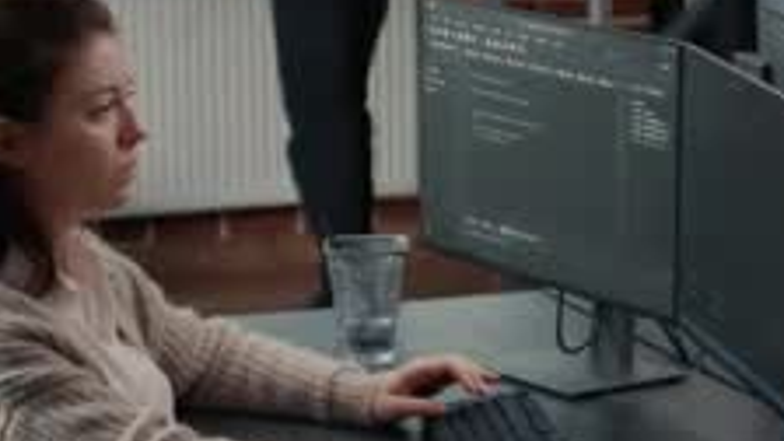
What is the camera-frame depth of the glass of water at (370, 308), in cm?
388.9
